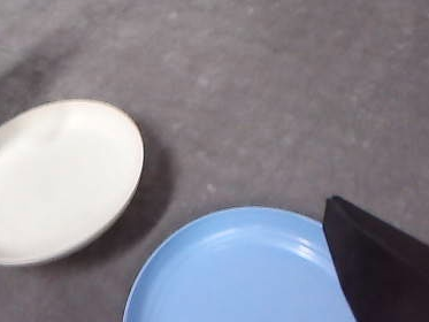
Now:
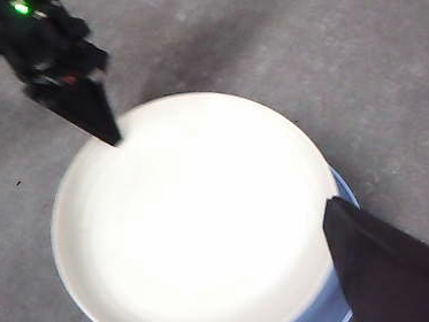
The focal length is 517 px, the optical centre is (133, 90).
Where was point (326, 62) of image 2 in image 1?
[355, 138]
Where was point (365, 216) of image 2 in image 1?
on the gripper
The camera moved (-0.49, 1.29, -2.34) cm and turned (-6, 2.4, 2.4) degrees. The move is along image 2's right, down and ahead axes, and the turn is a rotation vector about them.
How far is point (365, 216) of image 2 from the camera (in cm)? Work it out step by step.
Same point in image 1: it moves with the camera, so can't triangulate
Depth by eye ≈ 10.8 cm
